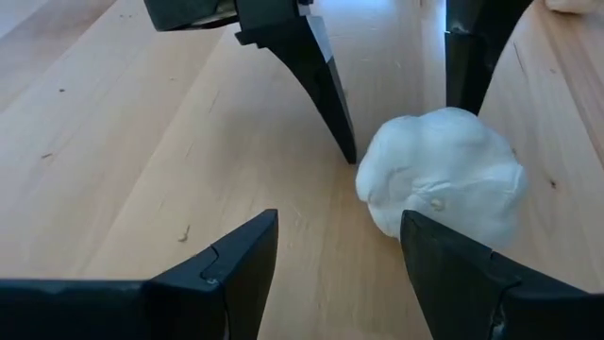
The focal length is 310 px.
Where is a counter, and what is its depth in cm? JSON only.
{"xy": [142, 142], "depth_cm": 16.0}
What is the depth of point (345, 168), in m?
0.157
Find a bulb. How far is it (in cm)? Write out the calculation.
Position in the image: (443, 175)
Edge pixels: (359, 166), (526, 182)
Size in pixels = √((526 − 359)² + (182 − 166)²) = 168 px
Real size ≈ 5.7 cm
Depth = focal length × real size ÷ size in pixels = 310 × 5.7 ÷ 168 = 10.5 cm
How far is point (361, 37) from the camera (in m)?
0.223
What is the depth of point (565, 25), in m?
0.246
